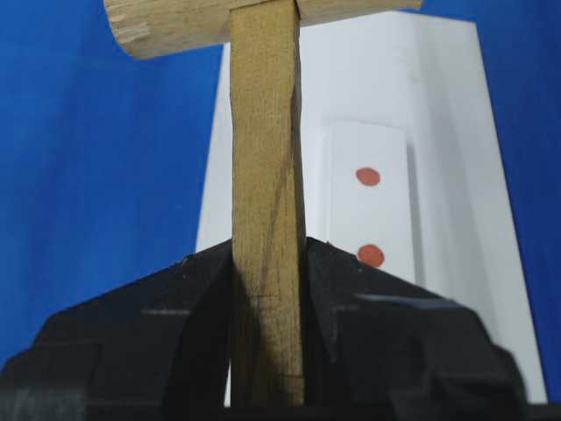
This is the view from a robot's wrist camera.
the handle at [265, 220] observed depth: 13 cm
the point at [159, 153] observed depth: 41 cm
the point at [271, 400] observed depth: 12 cm
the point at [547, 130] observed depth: 46 cm
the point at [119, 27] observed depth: 16 cm
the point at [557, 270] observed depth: 39 cm
